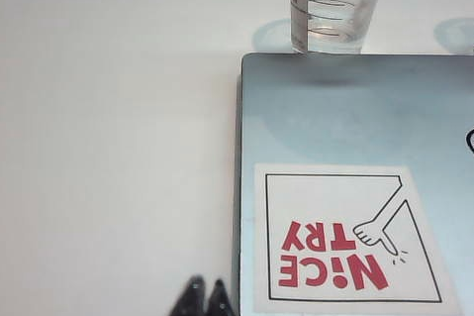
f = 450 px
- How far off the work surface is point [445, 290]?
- Approximately 17 millimetres.
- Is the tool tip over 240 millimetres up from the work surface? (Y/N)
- N.
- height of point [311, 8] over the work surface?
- Approximately 57 millimetres.
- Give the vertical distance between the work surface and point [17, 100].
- Approximately 0 millimetres.
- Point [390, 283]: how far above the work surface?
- Approximately 18 millimetres.
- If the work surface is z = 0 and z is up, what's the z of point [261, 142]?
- Approximately 17 millimetres.
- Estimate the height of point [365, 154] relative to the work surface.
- Approximately 17 millimetres.
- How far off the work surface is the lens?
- Approximately 206 millimetres.
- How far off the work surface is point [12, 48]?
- Approximately 0 millimetres.
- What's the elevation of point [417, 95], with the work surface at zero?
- Approximately 17 millimetres.
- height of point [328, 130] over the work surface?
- Approximately 17 millimetres.
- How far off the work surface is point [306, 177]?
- Approximately 17 millimetres.
